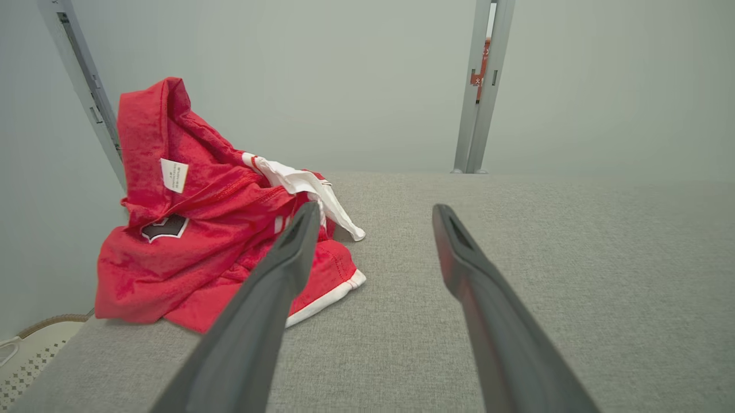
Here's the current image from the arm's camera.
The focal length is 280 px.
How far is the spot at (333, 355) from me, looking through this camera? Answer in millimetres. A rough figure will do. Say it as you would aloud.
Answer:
Two hundred eleven millimetres.
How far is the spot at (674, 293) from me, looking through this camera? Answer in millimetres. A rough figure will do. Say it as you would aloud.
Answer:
Two hundred forty-two millimetres.
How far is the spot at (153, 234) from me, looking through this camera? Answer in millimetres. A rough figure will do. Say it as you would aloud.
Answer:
Two hundred forty-five millimetres.
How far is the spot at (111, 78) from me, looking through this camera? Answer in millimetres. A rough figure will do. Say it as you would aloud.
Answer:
Seven hundred fourteen millimetres.
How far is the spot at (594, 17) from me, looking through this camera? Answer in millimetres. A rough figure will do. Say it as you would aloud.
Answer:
Five hundred seventy-nine millimetres.
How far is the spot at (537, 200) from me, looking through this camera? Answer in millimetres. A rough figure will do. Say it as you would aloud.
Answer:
Three hundred eighty-three millimetres.
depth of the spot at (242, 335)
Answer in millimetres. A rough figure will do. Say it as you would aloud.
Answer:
Sixty millimetres.
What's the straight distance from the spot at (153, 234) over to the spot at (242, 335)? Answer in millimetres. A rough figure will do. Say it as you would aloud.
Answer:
Two hundred forty-seven millimetres.
